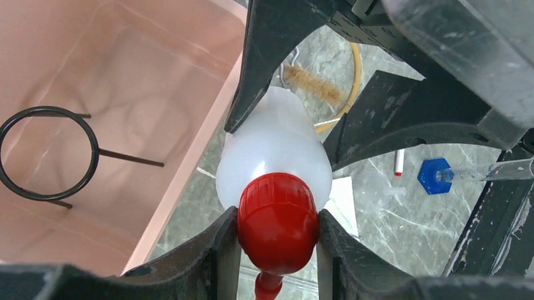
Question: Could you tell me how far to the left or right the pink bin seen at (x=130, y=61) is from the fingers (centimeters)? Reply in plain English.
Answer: The lateral move that lines the hand up with the pink bin seen at (x=130, y=61) is 20.5cm to the left.

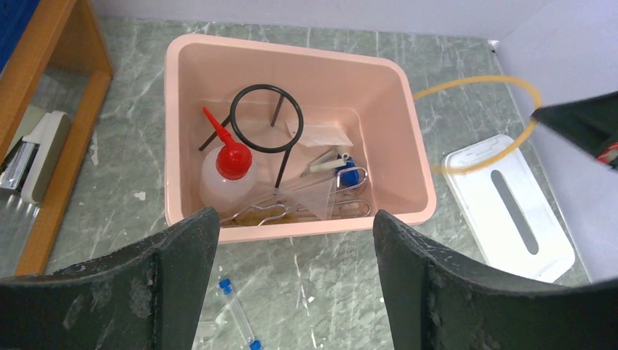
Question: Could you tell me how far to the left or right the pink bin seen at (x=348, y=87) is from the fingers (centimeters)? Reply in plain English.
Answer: The lateral move that lines the hand up with the pink bin seen at (x=348, y=87) is 6.0cm to the right.

